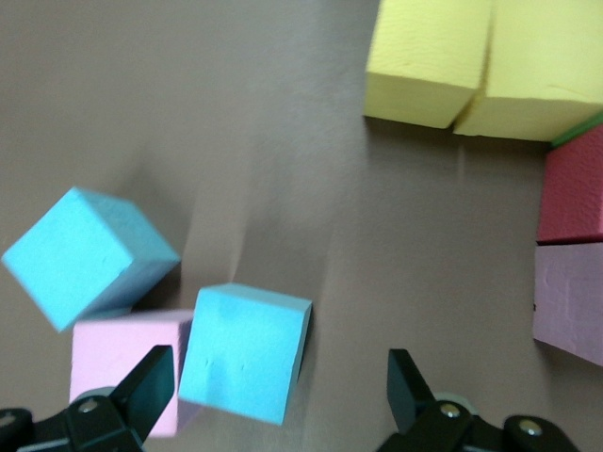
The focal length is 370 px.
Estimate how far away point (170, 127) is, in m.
0.28
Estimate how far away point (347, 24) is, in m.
0.27
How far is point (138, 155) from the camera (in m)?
0.28
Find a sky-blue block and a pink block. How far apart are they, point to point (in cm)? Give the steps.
Sky-blue block: at (92, 254), depth ≈ 20.5 cm
Pink block: at (572, 192), depth ≈ 20.7 cm
Gap across the image ≈ 27.5 cm
Depth gap = 20.7 - 20.5 = 0.2 cm
Distance = √(gap across the image² + depth gap²) = √(27.5² + 0.2²) = 27.5 cm
